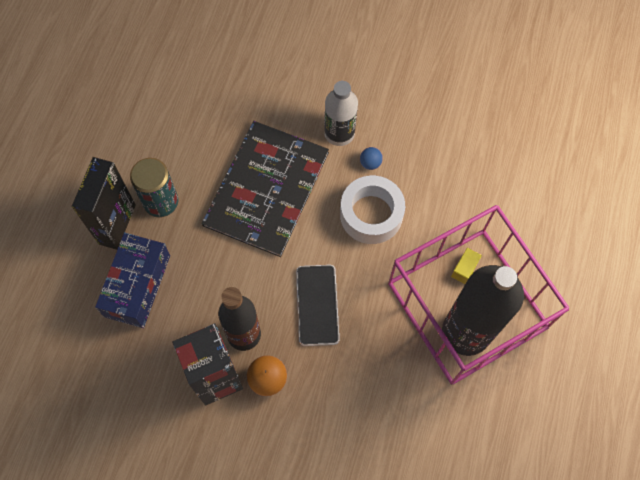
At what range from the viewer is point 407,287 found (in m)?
1.454

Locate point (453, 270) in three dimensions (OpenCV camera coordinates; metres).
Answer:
(0.241, 0.055, 1.466)

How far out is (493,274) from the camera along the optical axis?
116.5cm

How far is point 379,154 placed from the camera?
150.5cm

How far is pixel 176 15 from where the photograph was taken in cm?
165.3

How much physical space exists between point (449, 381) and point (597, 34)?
2.571 ft

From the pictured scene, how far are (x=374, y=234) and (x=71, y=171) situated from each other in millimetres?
584

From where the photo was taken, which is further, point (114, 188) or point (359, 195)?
point (359, 195)

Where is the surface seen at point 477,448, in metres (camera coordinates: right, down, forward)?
(0.263, 0.348, 1.357)

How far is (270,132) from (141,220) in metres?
0.293

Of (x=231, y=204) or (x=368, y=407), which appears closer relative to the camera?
(x=368, y=407)

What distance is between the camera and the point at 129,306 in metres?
1.370

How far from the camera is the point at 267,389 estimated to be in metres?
1.338

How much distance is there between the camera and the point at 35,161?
1.536 meters

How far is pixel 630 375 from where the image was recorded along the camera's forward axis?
1.402m

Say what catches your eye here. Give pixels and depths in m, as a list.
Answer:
- can (154,187): 1.386 m

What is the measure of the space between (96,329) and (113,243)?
15.4cm
